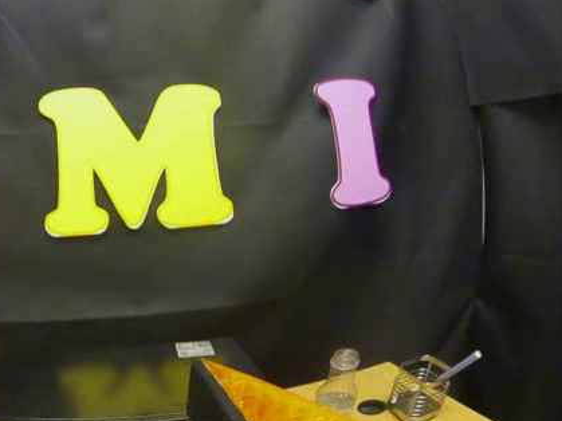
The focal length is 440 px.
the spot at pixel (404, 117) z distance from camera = 91.5 cm
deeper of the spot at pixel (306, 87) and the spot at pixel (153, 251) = The spot at pixel (306, 87)
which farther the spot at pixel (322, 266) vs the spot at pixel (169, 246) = The spot at pixel (322, 266)
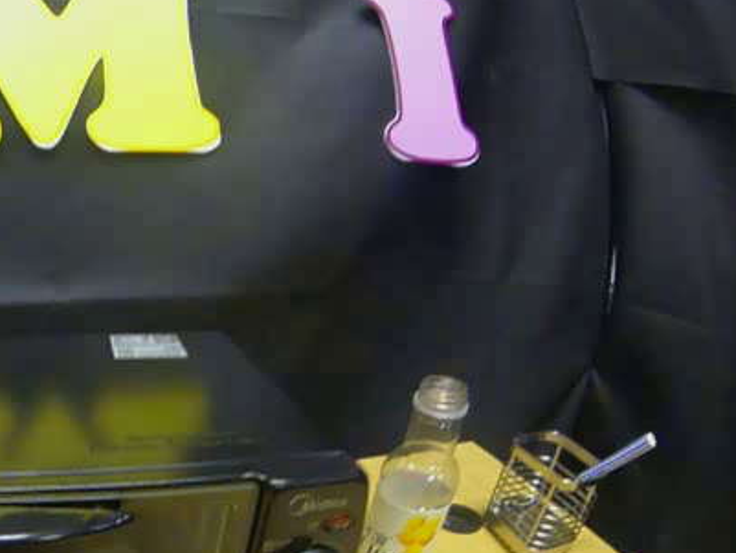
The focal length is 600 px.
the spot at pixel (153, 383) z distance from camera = 27.6 cm
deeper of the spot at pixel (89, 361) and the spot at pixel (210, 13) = The spot at pixel (210, 13)
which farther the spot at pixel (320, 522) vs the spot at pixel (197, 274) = The spot at pixel (197, 274)
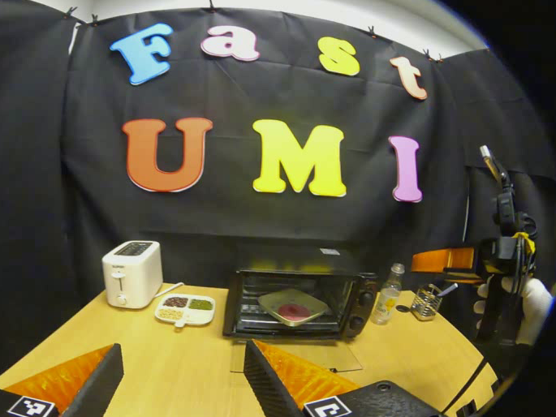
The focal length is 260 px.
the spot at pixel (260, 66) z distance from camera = 83.5 cm
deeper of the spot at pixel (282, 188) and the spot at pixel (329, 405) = The spot at pixel (282, 188)
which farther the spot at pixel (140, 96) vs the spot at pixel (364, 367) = The spot at pixel (140, 96)
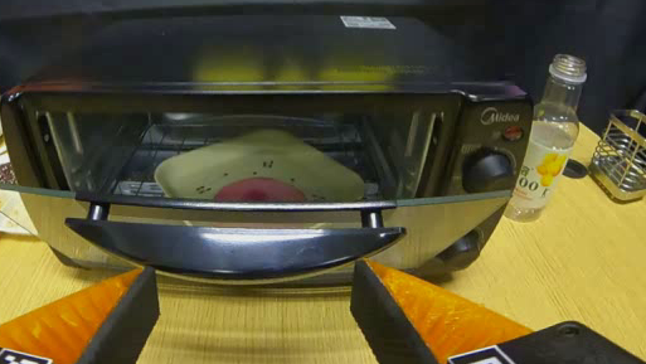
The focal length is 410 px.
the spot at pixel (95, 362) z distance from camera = 8.4 cm
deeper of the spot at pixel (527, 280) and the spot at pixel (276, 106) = The spot at pixel (527, 280)
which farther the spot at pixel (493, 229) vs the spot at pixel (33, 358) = The spot at pixel (493, 229)
